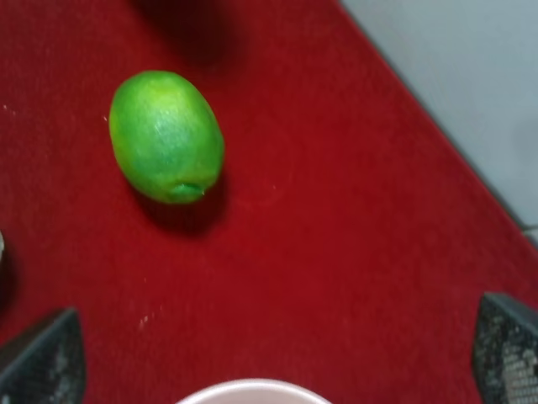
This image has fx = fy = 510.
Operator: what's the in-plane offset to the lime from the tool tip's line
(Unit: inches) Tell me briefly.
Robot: 2.1 inches to the left and 0.1 inches up.
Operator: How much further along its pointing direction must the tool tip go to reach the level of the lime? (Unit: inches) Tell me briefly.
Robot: About 6.9 inches along the axis.
